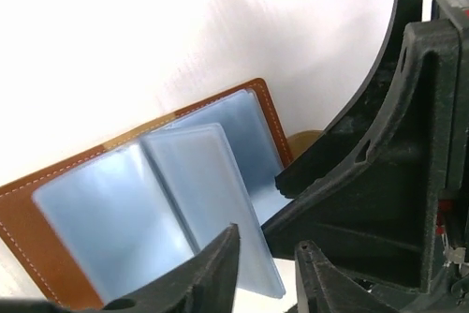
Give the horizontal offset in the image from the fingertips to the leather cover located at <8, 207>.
Estimate: 0.127 metres to the left.
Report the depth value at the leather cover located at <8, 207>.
0.177 metres or so.
